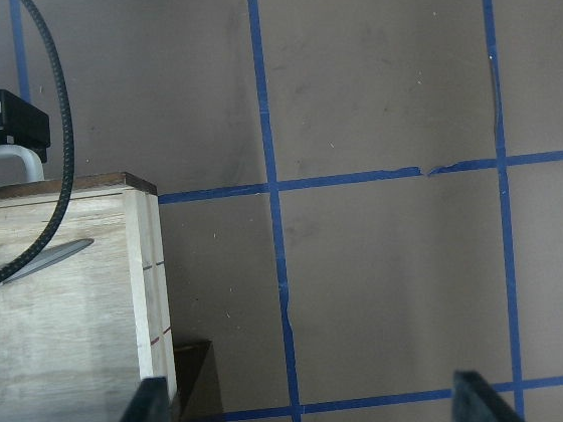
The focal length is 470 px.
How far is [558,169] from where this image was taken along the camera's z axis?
487 millimetres

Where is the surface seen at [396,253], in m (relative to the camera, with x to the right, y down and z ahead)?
(0.120, 0.044, 0.488)

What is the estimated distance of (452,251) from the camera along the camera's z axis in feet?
1.605

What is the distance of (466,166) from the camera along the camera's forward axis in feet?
1.591

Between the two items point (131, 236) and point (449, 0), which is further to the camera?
point (449, 0)

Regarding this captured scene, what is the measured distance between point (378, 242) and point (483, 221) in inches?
4.35

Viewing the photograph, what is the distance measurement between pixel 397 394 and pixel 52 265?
14.33 inches

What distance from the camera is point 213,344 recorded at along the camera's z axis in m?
0.487

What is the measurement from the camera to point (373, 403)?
49.6cm

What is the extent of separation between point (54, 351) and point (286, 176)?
0.862 ft

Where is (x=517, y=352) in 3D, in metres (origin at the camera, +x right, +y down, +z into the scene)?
(0.249, 0.149, 0.496)

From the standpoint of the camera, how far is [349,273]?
0.488 m

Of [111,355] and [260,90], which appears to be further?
[260,90]

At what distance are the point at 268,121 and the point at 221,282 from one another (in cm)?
17.4

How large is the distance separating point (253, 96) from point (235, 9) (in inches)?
3.50

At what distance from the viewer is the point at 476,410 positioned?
12.8 centimetres

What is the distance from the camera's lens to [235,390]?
491mm

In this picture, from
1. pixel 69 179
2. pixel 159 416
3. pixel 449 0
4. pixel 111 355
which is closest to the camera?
pixel 159 416

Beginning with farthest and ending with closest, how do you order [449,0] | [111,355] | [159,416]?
[449,0] > [111,355] > [159,416]

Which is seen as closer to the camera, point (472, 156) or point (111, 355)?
point (111, 355)

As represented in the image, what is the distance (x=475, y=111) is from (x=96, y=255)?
389 mm

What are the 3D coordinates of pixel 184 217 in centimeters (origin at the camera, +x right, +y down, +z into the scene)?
(-10.0, 0.7, 48.1)

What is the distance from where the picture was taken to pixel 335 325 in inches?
19.30
